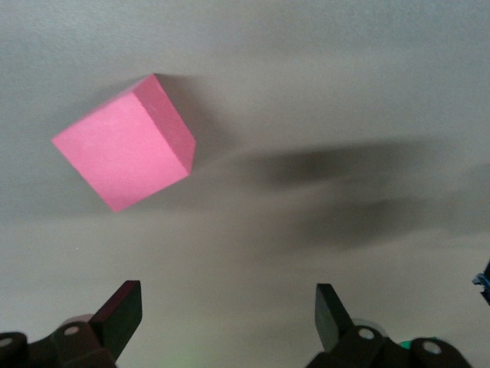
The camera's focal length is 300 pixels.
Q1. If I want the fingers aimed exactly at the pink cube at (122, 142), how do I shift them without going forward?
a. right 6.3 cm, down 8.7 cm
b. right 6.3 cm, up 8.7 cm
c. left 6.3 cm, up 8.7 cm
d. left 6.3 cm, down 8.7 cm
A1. c. left 6.3 cm, up 8.7 cm

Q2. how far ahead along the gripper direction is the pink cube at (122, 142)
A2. 1.7 cm

